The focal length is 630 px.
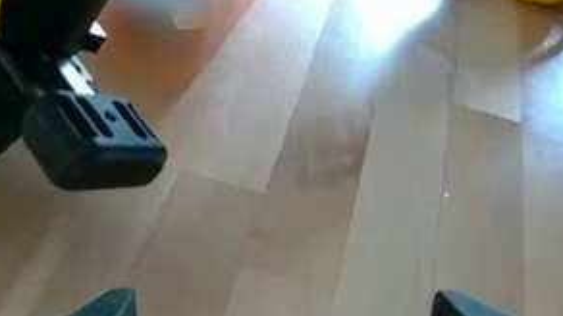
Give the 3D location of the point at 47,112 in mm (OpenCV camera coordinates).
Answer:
(-89, -17, 231)

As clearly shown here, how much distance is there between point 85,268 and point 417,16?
0.32 metres

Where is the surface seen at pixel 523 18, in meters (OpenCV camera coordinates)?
(0.183, -0.106, 0.503)

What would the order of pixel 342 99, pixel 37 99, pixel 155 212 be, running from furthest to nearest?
pixel 342 99 > pixel 155 212 > pixel 37 99

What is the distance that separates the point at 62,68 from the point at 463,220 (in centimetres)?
22.1

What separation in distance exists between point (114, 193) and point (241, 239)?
0.229 feet

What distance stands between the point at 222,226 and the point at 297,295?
53mm

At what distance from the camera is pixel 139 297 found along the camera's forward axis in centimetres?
27.6

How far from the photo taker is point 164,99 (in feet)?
1.22

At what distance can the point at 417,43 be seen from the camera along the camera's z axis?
1.499 feet

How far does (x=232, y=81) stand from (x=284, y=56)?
0.150 feet

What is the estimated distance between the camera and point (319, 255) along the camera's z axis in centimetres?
31.2

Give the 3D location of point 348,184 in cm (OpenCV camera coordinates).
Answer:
(3.6, 1.5, 34.9)

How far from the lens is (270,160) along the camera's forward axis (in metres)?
0.35

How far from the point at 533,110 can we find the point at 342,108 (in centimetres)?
13.0

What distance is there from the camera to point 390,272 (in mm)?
312

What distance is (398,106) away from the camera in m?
0.40

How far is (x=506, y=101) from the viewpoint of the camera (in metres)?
0.43

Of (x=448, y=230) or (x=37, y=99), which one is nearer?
(x=37, y=99)

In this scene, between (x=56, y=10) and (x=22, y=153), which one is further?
(x=22, y=153)

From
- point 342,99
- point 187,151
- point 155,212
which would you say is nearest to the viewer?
point 155,212

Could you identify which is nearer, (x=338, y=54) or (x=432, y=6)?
(x=338, y=54)

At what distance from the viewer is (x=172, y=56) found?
0.37 meters
